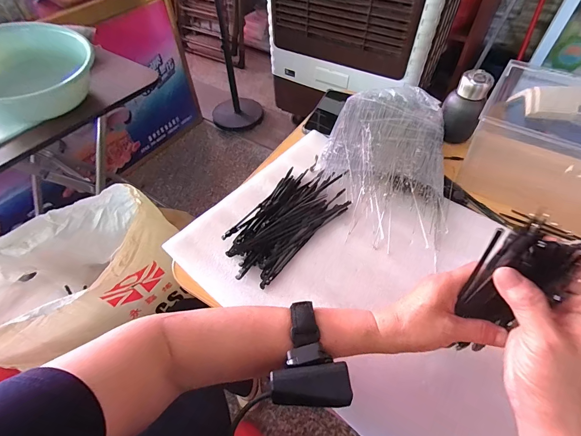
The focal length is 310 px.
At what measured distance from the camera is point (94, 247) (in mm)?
755

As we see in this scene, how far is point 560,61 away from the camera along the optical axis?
4.362 ft

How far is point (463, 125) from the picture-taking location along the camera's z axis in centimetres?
59.2

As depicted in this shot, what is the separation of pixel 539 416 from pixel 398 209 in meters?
0.307

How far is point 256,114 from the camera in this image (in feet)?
5.866

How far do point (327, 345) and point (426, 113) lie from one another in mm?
519

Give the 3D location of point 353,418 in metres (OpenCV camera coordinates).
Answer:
(0.072, 0.228, 0.353)

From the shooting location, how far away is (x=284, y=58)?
1.435 m

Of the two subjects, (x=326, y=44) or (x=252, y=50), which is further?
(x=252, y=50)

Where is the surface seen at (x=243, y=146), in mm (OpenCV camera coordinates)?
(-252, -381, 1658)

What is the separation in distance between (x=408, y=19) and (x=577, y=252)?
3.601ft

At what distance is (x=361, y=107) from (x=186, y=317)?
0.507 meters

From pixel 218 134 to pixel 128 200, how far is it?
3.822ft

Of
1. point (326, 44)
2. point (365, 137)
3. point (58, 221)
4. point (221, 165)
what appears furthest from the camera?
point (221, 165)

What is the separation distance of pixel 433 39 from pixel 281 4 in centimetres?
60.2

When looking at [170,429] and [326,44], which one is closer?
[170,429]

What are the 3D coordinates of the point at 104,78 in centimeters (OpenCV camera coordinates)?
(-49.3, -37.0, 82.3)

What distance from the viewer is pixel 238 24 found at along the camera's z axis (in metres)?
1.985

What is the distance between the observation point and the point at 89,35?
874 millimetres

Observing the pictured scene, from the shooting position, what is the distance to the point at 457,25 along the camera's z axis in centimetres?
142.0

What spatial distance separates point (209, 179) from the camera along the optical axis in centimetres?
158.6

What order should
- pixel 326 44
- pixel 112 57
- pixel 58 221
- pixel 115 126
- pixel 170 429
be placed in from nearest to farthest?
pixel 170 429 → pixel 58 221 → pixel 112 57 → pixel 326 44 → pixel 115 126

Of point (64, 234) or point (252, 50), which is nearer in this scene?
point (64, 234)
